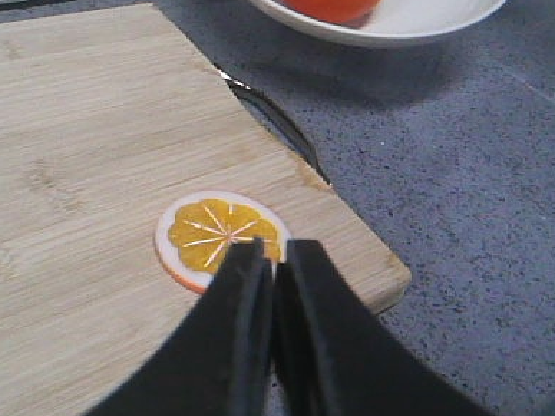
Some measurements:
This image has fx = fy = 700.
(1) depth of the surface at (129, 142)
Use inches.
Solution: I'd estimate 13.2 in.
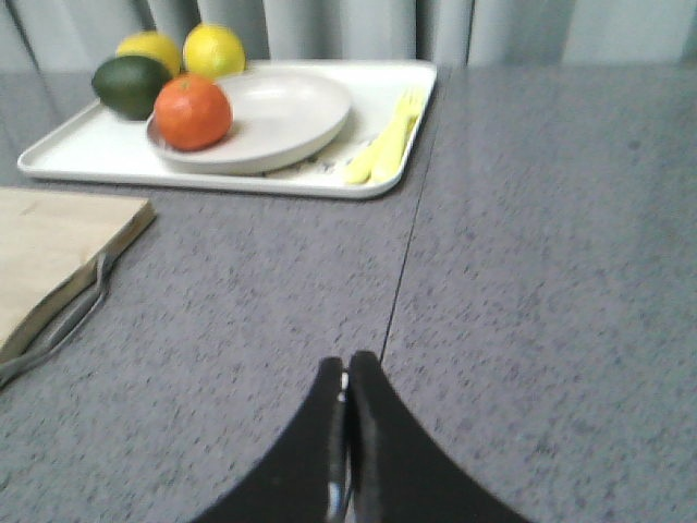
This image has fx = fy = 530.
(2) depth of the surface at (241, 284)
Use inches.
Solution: I'd estimate 14.4 in.
